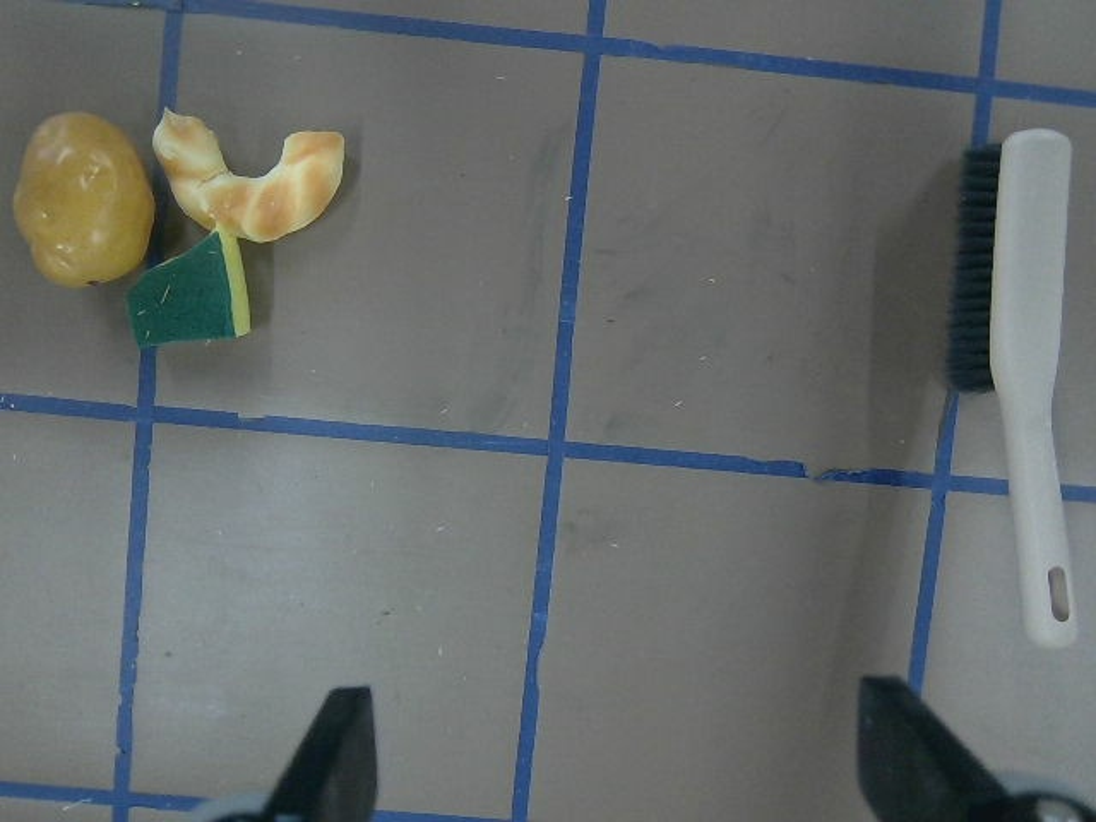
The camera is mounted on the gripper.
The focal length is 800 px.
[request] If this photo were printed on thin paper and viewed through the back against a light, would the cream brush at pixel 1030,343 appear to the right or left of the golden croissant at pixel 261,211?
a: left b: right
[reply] a
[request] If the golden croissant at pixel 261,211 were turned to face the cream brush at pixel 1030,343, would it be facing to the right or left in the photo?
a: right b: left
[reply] a
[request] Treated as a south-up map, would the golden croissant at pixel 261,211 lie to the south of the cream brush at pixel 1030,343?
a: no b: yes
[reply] b
